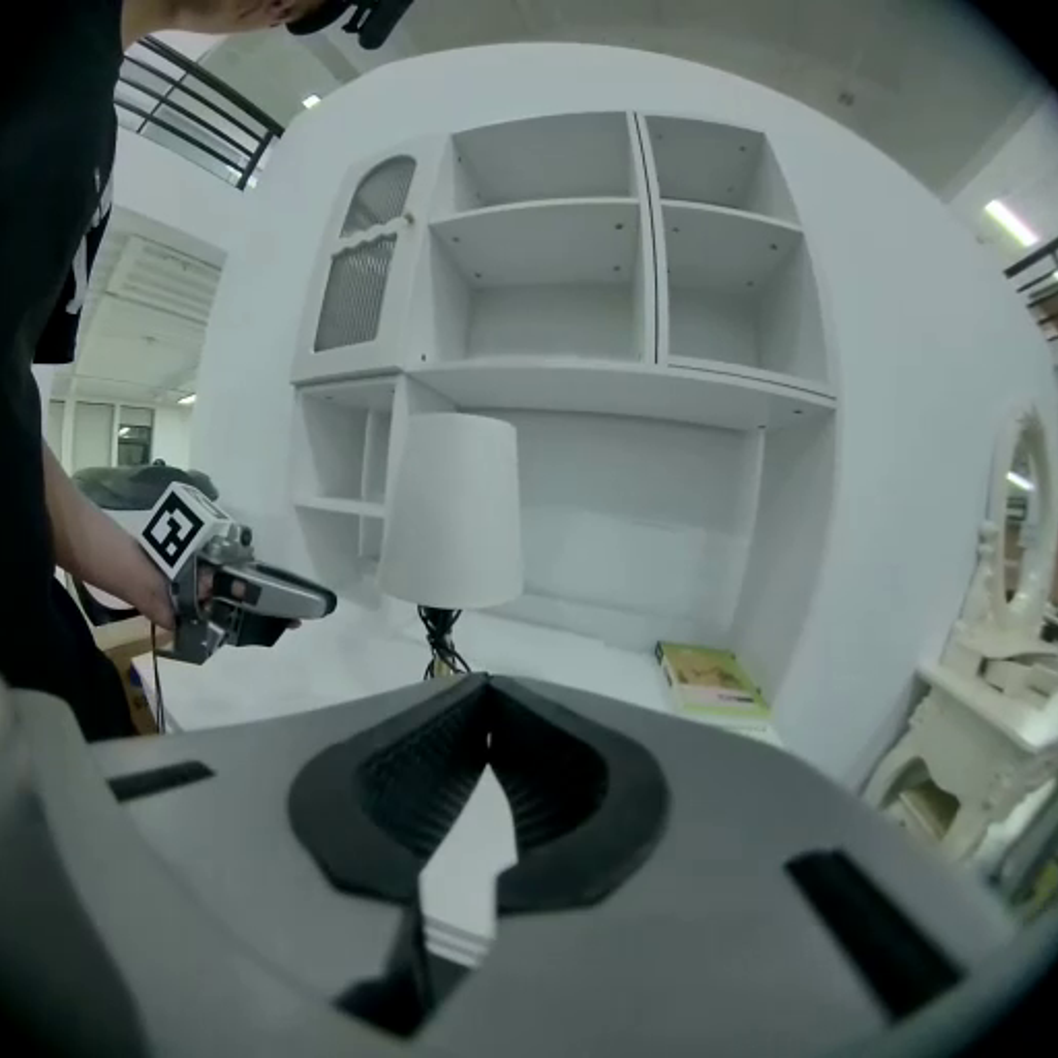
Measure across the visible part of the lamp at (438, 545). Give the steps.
Physical span ~ 13.3 cm
Endpoints: (383, 545), (519, 545)
Span in pixels = 519 - 383 = 136 px
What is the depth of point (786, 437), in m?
0.472
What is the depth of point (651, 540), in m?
0.641
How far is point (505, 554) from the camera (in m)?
0.289
